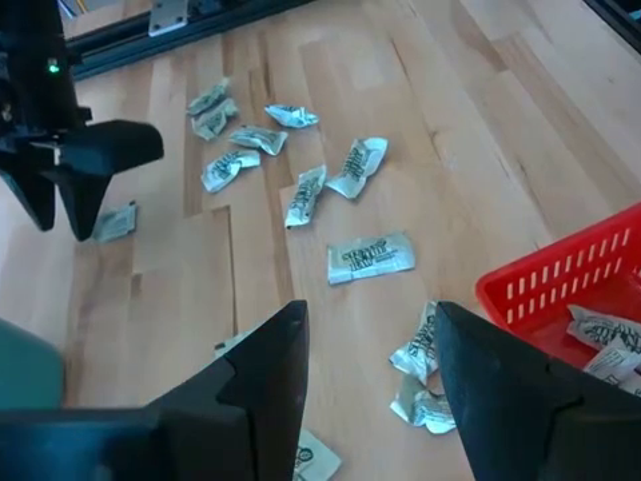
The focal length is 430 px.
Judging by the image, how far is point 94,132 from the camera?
0.968 ft

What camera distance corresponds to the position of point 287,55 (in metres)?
0.468

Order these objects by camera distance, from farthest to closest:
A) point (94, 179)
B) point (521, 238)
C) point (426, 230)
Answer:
point (94, 179)
point (426, 230)
point (521, 238)

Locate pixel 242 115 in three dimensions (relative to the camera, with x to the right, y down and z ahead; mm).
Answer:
(-77, -123, 430)

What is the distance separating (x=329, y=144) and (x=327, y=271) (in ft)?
0.423

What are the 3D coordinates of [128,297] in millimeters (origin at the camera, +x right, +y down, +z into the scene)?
(-149, 44, 341)

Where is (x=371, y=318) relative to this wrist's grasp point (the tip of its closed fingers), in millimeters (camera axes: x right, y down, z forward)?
(20, 31, 172)

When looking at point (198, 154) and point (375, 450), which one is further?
point (198, 154)

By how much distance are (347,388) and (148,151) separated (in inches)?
8.61

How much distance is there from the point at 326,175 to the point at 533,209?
0.159 metres

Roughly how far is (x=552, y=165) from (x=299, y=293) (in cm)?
20.6

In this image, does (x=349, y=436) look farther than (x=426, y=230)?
No

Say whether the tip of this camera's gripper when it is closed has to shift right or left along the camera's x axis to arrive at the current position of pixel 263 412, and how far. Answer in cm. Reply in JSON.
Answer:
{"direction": "left", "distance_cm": 2.2}

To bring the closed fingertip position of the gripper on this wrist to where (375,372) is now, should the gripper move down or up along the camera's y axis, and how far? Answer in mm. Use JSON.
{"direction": "down", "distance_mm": 60}

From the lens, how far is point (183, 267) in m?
0.343

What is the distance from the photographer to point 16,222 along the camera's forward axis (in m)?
0.428

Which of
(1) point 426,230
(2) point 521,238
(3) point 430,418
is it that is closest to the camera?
(3) point 430,418

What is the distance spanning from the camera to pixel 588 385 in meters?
0.063

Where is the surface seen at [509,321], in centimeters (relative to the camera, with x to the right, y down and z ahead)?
(11.0, 4.7, 24.7)

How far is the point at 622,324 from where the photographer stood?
23.0 cm

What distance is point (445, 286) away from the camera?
28.0 centimetres

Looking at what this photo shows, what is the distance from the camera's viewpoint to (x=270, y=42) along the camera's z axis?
1.606 feet

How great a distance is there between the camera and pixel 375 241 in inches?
12.18

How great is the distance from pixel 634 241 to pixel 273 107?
306mm

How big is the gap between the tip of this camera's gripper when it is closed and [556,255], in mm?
154

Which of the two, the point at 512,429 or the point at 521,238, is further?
the point at 521,238

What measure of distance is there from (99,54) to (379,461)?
1.841 ft
